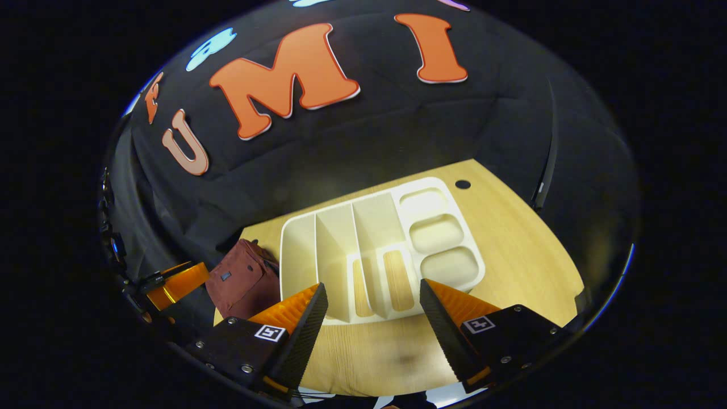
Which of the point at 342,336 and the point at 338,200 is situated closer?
the point at 342,336

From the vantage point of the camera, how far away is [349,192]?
0.655m

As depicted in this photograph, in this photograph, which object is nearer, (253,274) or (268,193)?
(253,274)

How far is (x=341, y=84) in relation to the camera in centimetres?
34.0

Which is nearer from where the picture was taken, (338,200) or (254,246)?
(254,246)

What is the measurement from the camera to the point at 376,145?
1.666 ft

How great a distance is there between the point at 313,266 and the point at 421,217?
0.313 metres

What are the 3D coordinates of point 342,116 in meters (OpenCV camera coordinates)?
(-0.058, -0.273, 0.417)

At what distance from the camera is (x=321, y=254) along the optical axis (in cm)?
34.9

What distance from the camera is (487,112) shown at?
0.410 metres

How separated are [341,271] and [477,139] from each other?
2.112 ft

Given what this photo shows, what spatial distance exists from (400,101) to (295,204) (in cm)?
54.3

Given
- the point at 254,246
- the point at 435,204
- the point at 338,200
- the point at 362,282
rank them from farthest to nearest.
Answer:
1. the point at 338,200
2. the point at 254,246
3. the point at 362,282
4. the point at 435,204

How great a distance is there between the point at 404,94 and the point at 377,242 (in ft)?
1.432

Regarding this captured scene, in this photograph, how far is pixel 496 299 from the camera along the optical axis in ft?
0.861

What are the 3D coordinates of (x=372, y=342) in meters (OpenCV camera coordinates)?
(0.018, 0.319, 0.286)

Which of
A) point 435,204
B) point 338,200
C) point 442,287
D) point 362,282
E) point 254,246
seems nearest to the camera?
point 442,287

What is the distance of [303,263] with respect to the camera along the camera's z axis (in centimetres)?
41.0

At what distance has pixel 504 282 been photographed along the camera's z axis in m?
0.280

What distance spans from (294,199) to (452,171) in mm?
594

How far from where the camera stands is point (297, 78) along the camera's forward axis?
0.306 meters

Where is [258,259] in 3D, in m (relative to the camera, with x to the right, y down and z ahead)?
(-0.303, 0.164, 0.438)

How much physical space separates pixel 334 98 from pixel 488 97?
46.8cm
